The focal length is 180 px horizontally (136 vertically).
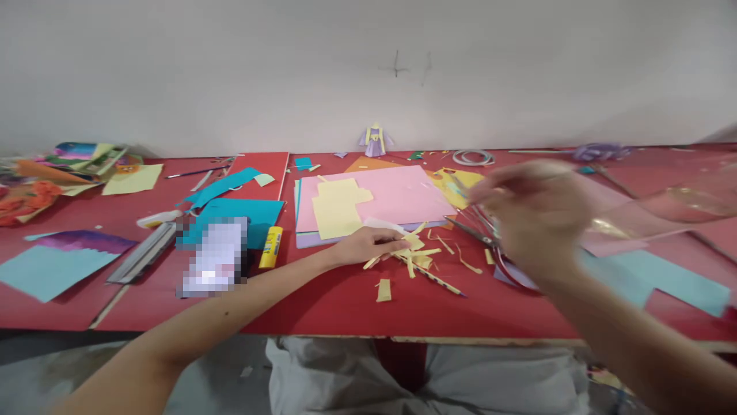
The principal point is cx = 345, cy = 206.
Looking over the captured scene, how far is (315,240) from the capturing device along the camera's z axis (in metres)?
0.342

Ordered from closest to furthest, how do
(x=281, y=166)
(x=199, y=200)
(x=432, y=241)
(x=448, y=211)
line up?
1. (x=432, y=241)
2. (x=448, y=211)
3. (x=199, y=200)
4. (x=281, y=166)

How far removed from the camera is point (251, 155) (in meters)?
0.548

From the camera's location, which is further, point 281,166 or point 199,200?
point 281,166

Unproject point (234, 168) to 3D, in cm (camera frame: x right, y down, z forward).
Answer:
(-30.7, -13.9, 50.0)

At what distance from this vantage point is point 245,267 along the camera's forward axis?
0.294 metres

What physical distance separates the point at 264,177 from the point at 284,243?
0.246 meters

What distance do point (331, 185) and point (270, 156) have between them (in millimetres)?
259

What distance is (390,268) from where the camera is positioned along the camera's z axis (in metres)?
0.300

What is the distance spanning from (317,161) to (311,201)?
19.8cm

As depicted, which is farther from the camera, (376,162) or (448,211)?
(376,162)

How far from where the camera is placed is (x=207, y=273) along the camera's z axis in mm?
278

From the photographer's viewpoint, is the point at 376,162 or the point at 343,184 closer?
the point at 343,184

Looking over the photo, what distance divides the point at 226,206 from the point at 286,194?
0.132 metres

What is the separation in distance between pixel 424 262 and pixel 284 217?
29.1cm

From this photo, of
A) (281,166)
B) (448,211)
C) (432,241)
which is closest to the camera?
(432,241)

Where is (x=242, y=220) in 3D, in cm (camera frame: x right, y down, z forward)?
(-19.8, 3.6, 34.6)

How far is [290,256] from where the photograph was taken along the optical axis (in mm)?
328

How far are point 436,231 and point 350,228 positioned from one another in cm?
16.4

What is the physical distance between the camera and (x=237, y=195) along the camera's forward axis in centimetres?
42.8

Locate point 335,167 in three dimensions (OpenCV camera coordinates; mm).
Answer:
(-28, -140, 497)

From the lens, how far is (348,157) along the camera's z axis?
533mm

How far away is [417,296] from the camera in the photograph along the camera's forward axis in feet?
0.882
